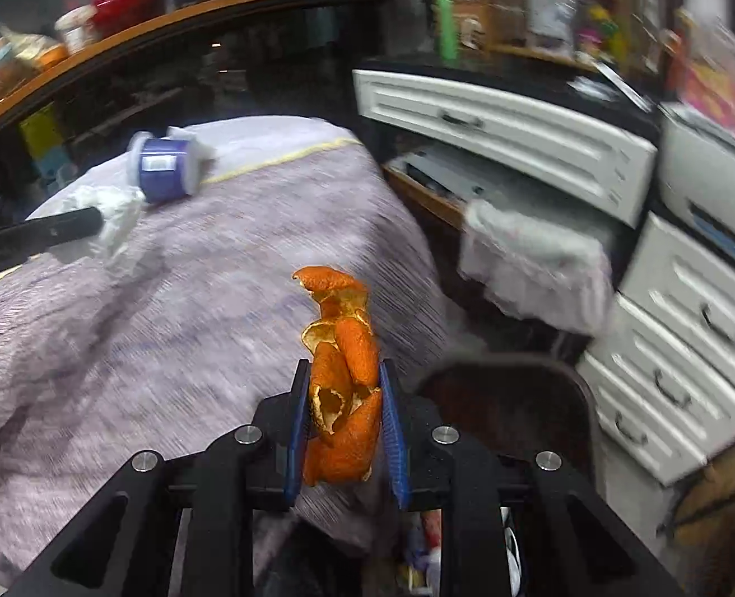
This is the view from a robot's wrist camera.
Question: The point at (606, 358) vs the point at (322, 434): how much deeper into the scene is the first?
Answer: 19.8 inches

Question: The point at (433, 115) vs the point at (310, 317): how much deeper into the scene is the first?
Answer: 20.2 inches

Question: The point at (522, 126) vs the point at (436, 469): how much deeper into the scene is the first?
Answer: 18.2 inches

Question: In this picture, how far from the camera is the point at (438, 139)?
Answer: 29.0 inches

